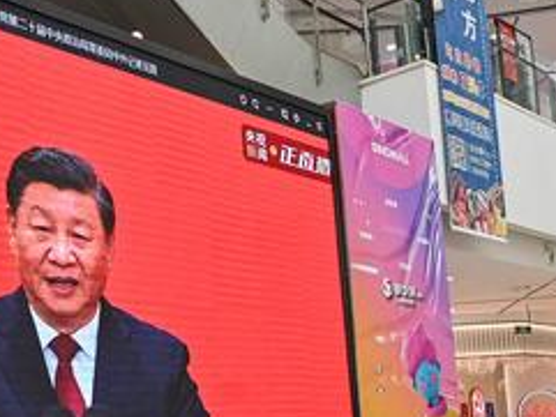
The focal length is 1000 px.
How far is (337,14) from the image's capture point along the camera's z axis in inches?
353

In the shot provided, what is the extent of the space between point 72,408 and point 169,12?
3155 millimetres

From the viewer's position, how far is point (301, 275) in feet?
21.0

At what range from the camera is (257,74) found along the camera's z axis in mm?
7434

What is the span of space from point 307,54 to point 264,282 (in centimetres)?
284

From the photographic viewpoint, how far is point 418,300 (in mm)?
7562

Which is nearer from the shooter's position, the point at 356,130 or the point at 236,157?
the point at 236,157

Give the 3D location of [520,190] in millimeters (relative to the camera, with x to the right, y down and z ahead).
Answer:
(2351, -168, 10038)

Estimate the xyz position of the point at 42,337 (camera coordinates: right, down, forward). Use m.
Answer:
(-1.12, 0.61, 4.67)

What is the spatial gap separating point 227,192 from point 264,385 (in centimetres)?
117

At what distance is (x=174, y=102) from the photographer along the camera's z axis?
5715 millimetres

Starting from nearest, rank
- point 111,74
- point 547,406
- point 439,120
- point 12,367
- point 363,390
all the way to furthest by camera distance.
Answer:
point 12,367 < point 111,74 < point 363,390 < point 439,120 < point 547,406

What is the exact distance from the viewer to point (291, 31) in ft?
26.5

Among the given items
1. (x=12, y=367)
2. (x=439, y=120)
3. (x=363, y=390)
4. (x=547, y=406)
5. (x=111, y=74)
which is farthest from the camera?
(x=547, y=406)

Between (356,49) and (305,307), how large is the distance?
3.47 metres

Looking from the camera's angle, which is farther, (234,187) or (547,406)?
(547,406)

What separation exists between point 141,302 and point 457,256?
16.8 feet

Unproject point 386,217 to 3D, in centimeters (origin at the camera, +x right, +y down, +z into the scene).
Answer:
(78, 7, 738)

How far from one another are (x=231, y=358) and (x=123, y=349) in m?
0.84

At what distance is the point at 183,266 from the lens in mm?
5502

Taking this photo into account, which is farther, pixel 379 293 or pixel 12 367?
pixel 379 293

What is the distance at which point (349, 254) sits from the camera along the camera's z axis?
22.7 feet

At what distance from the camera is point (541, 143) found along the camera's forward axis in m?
10.5
